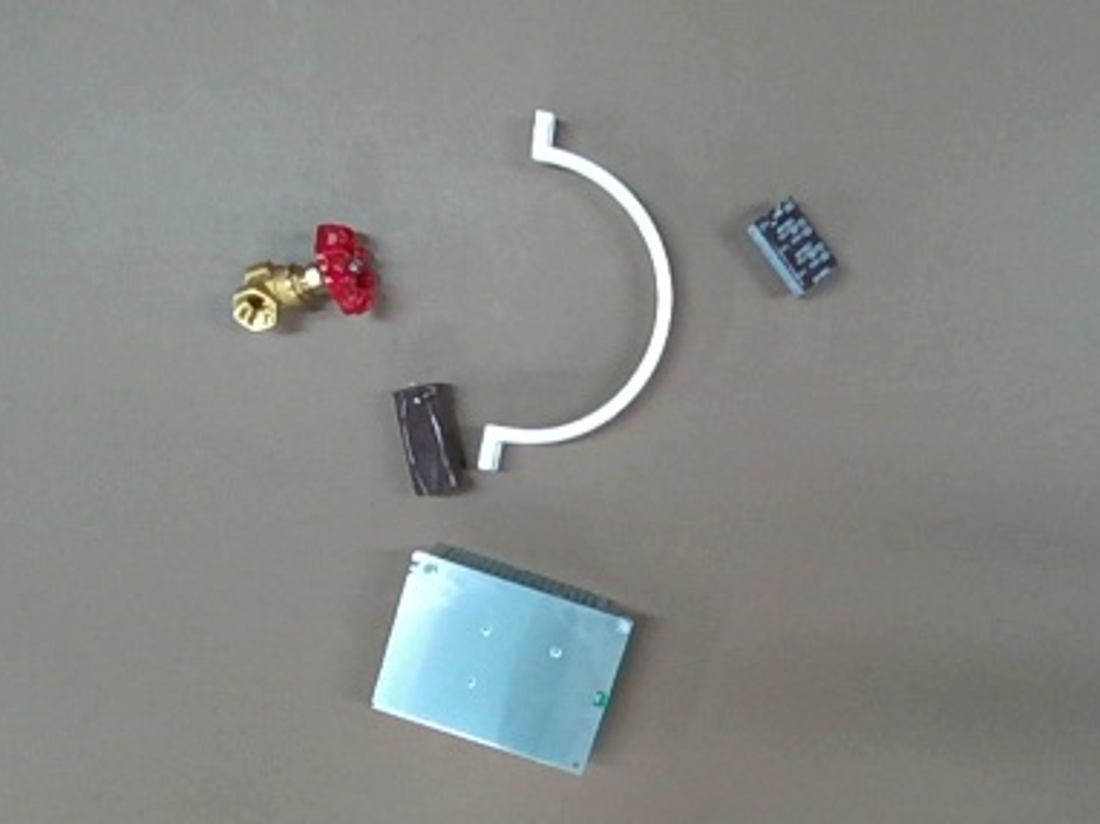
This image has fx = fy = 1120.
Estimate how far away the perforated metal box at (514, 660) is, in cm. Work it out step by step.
Actual span ≈ 12.9 cm
Opposite edges: (397, 622), (610, 692)
Span in pixels = √((610 − 397)² + (692 − 622)²) = 224 px
Distance from the camera = focal length × actual span ÷ span in pixels = 1120 × 12.9 ÷ 224 = 64.5 cm
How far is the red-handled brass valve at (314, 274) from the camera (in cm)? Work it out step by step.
Actual span ≈ 7.2 cm
Opposite edges: (243, 286), (371, 265)
Span in pixels = √((371 − 243)² + (286 − 265)²) = 130 px
Distance from the camera = focal length × actual span ÷ span in pixels = 1120 × 7.2 ÷ 130 = 62.0 cm
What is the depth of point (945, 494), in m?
0.643
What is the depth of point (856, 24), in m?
0.600
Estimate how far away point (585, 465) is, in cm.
65.4
